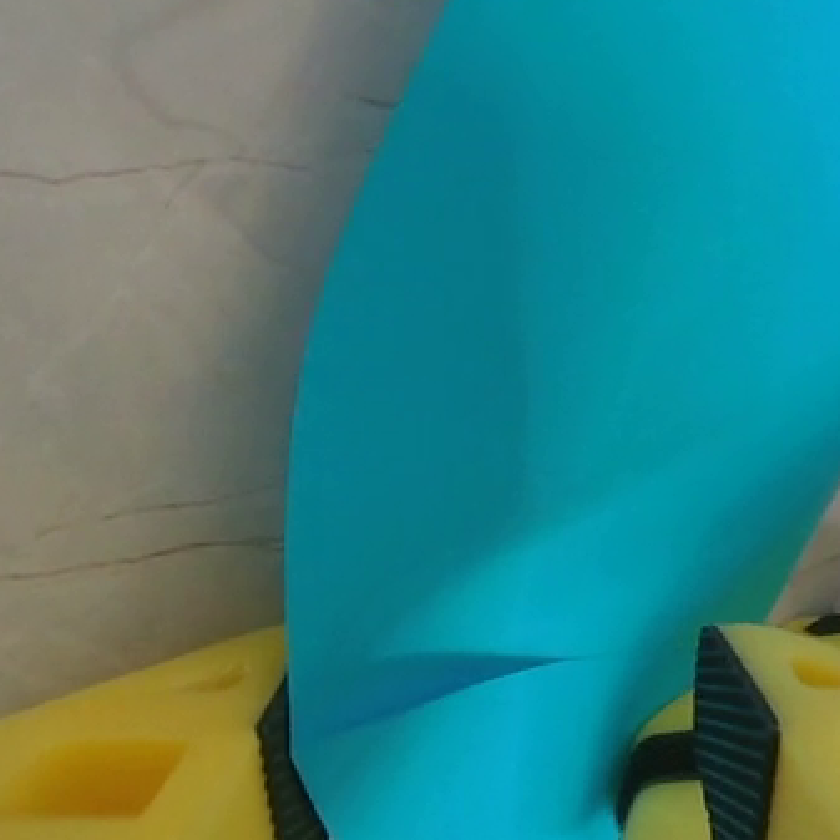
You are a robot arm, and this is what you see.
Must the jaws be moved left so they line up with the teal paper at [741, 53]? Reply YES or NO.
NO
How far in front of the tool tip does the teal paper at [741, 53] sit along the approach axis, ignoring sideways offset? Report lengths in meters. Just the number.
0.040
